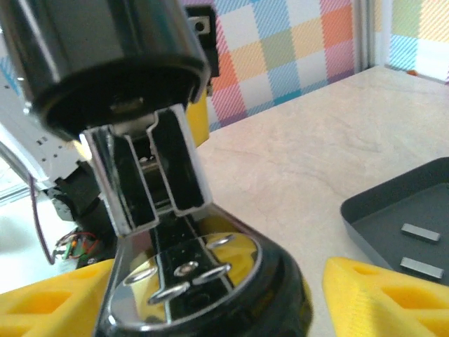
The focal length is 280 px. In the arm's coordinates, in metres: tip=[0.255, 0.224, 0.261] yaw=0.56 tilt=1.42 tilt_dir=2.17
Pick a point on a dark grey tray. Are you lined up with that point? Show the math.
Dark grey tray: pixel (414, 198)
Where the gripper would land if lowered vertically: (225, 273)
Error right in the image ≈ 0.210 m
Error up in the image ≈ 0.237 m
Image right, in the arm's axes = (cos(yaw), sin(yaw)) = (cos(0.56), sin(0.56)) = (0.847, 0.531)
Image up, in the arm's axes = (-sin(yaw), cos(yaw)) = (-0.531, 0.847)
Move = error right × image right + error up × image up = 0.210 × (0.847, 0.531) + 0.237 × (-0.531, 0.847) = (0.052, 0.312) m
Target = tip + move = (0.255, 0.224) + (0.052, 0.312) = (0.307, 0.536) m
Length of the move = √(0.052² + 0.312²) = 0.316 m
Lined up (within 0.02 m)? 0.316 ≥ 0.02, so no
